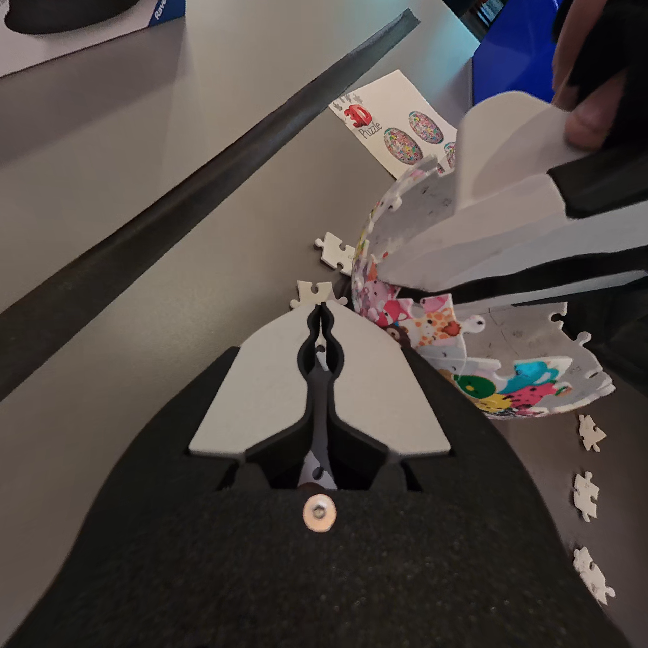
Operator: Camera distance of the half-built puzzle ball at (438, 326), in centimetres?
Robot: About 9.5 centimetres from the camera.
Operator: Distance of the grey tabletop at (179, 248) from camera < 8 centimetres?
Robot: No.
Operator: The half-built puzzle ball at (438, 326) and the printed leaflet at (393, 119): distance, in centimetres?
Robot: I'd say 27.6 centimetres.
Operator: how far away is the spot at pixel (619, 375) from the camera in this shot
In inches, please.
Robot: Its depth is about 12.6 inches.
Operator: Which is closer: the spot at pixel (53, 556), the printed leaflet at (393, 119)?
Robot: The spot at pixel (53, 556) is closer to the camera.
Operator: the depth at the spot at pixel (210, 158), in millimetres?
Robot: 172 millimetres, roughly.
